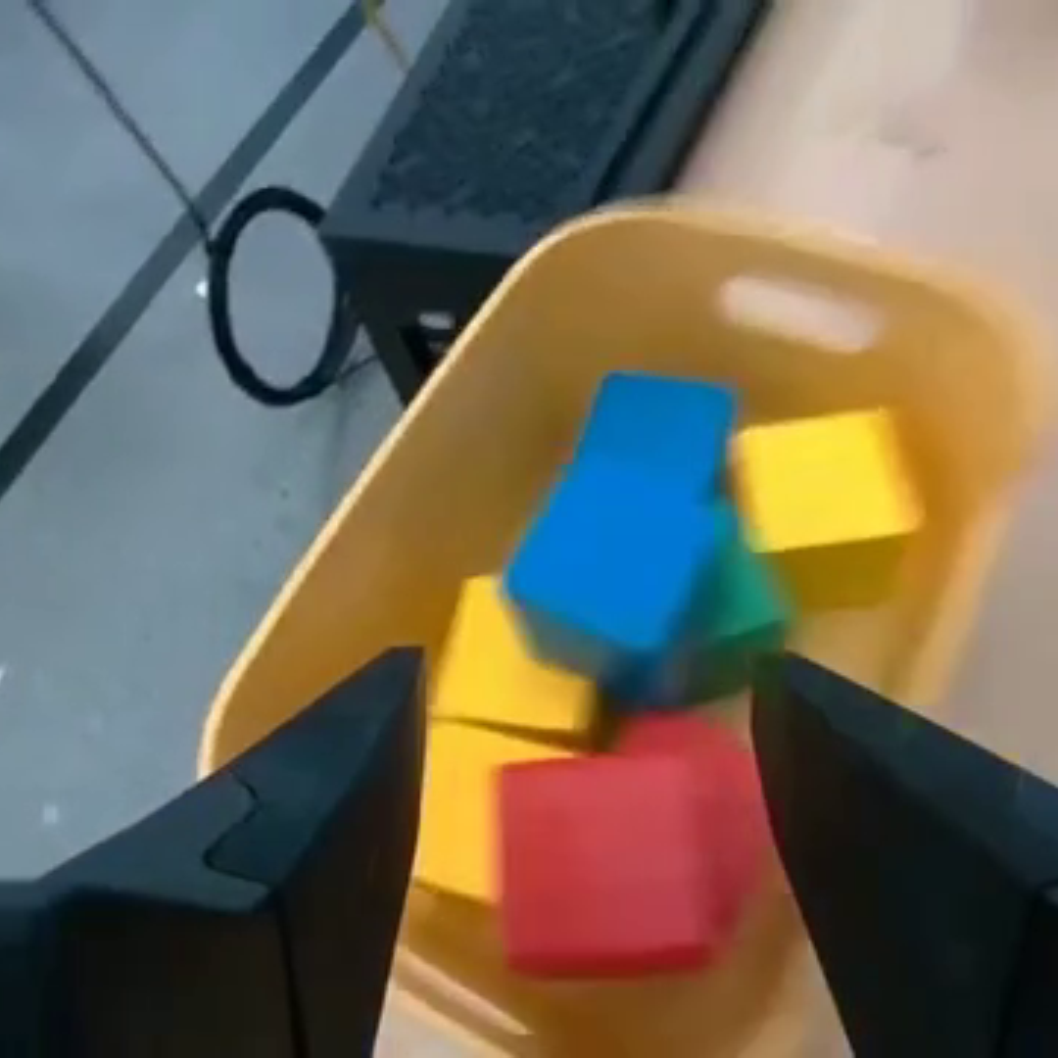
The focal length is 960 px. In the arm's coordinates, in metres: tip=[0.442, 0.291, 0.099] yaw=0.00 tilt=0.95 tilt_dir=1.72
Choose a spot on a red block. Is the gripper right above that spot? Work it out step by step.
Red block: at (609, 891)
Going straight down, the gripper lands at: (626, 788)
Error right in the image ≈ -0.003 m
Error up in the image ≈ -0.013 m
Image right, in the arm's axes = (cos(yaw), sin(yaw)) = (cos(0.00), sin(0.00)) = (1.000, 0.000)
Image up, in the arm's axes = (-sin(yaw), cos(yaw)) = (0.000, 1.000)
Move = error right × image right + error up × image up = -0.003 × (1.000, 0.000) + (-0.013) × (0.000, 1.000) = (-0.003, -0.013) m
Goal = tip + move = (0.442, 0.291) + (-0.003, -0.013) = (0.439, 0.278) m
Length of the move = √((-0.003)² + (-0.013)²) = 0.013 m
Lined up (within 0.02 m)? 0.013 < 0.02, so yes
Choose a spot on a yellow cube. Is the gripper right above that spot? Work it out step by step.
Yellow cube: at (818, 471)
Going straight down, the gripper lands at: (626, 788)
Error right in the image ≈ 0.040 m
Error up in the image ≈ 0.069 m
Image right, in the arm's axes = (cos(yaw), sin(yaw)) = (cos(0.00), sin(0.00)) = (1.000, 0.000)
Image up, in the arm's axes = (-sin(yaw), cos(yaw)) = (0.000, 1.000)
Move = error right × image right + error up × image up = 0.040 × (1.000, 0.000) + 0.069 × (0.000, 1.000) = (0.040, 0.069) m
Goal = tip + move = (0.442, 0.291) + (0.040, 0.069) = (0.482, 0.360) m
Length of the move = √(0.040² + 0.069²) = 0.080 m
Lined up (within 0.02 m)? 0.080 ≥ 0.02, so no
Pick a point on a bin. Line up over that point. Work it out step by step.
Bin: at (742, 304)
Going straight down, the gripper lands at: (626, 788)
Error right in the image ≈ 0.030 m
Error up in the image ≈ 0.108 m
Image right, in the arm's axes = (cos(yaw), sin(yaw)) = (cos(0.00), sin(0.00)) = (1.000, 0.000)
Image up, in the arm's axes = (-sin(yaw), cos(yaw)) = (0.000, 1.000)
Move = error right × image right + error up × image up = 0.030 × (1.000, 0.000) + 0.108 × (0.000, 1.000) = (0.030, 0.108) m
Goal = tip + move = (0.442, 0.291) + (0.030, 0.108) = (0.472, 0.399) m
Length of the move = √(0.030² + 0.108²) = 0.112 m
Lined up to begin with (within 0.02 m)? 0.112 ≥ 0.02, so no
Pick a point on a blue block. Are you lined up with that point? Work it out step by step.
Blue block: at (662, 415)
Going straight down, the gripper lands at: (626, 788)
Error right in the image ≈ 0.011 m
Error up in the image ≈ 0.085 m
Image right, in the arm's axes = (cos(yaw), sin(yaw)) = (cos(0.00), sin(0.00)) = (1.000, 0.000)
Image up, in the arm's axes = (-sin(yaw), cos(yaw)) = (0.000, 1.000)
Move = error right × image right + error up × image up = 0.011 × (1.000, 0.000) + 0.085 × (0.000, 1.000) = (0.011, 0.085) m
Goal = tip + move = (0.442, 0.291) + (0.011, 0.085) = (0.453, 0.376) m
Length of the move = √(0.011² + 0.085²) = 0.086 m
Lined up (within 0.02 m)? 0.086 ≥ 0.02, so no
